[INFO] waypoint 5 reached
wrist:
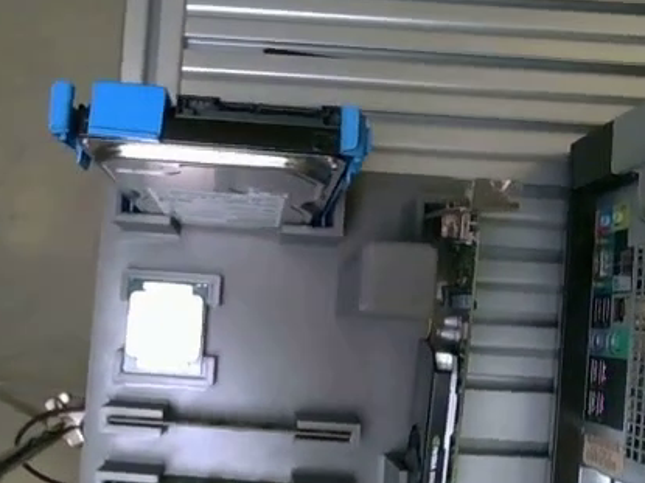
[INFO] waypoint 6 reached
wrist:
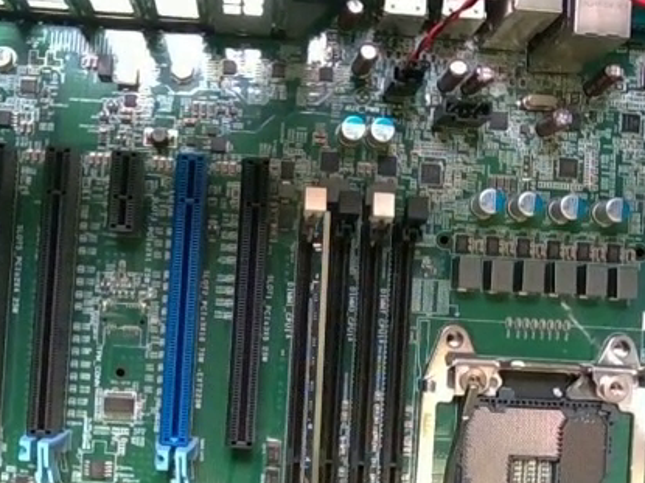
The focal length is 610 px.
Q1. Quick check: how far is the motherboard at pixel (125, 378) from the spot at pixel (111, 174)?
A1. 6.5 centimetres

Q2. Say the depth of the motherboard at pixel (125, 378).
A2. 18.9 centimetres

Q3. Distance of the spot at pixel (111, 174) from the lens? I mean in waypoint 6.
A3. 18.8 centimetres

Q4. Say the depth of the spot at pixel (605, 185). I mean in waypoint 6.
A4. 21.6 centimetres

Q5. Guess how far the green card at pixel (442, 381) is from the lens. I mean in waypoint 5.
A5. 28.9 centimetres

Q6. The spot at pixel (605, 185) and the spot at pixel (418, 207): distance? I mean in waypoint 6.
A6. 7.2 centimetres

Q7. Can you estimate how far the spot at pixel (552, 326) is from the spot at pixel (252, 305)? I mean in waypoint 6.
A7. 9.9 centimetres

